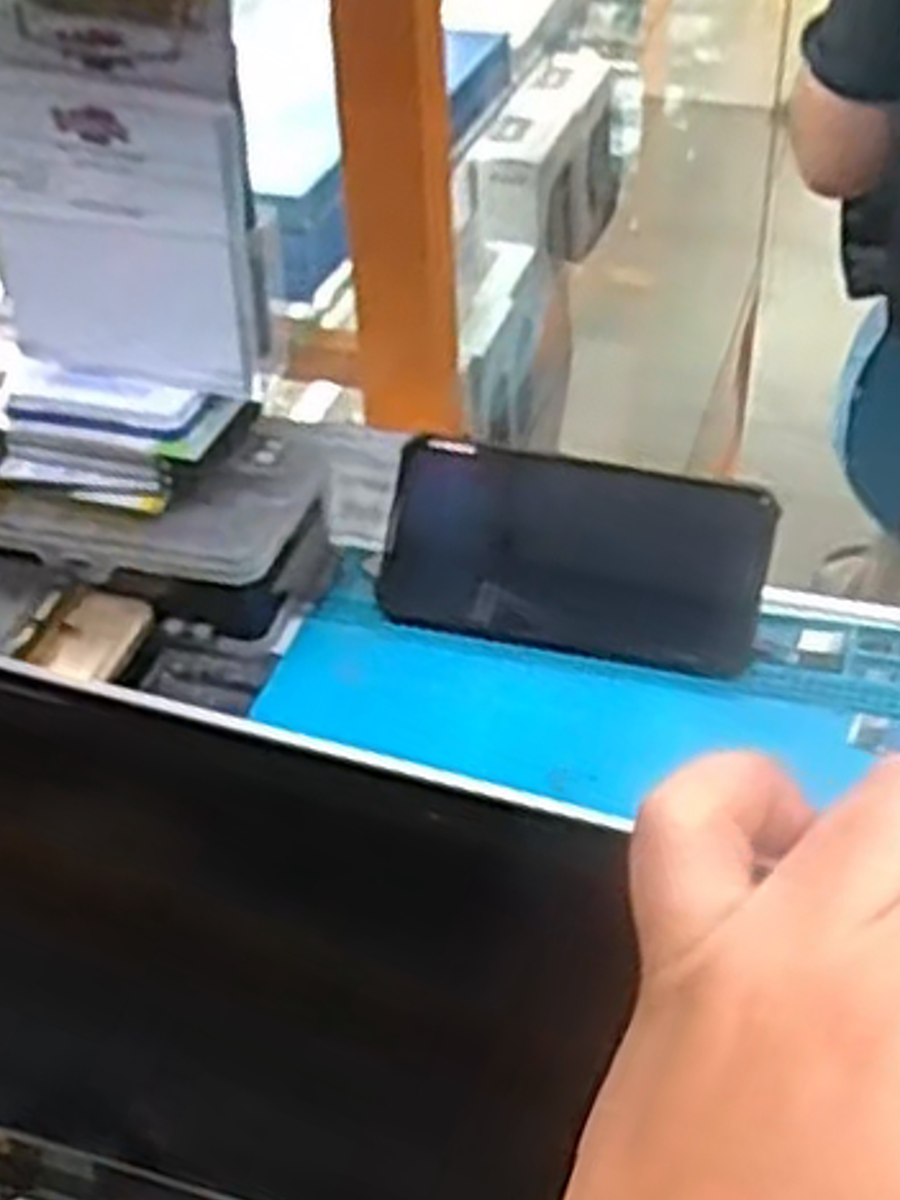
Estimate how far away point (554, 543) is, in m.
0.659
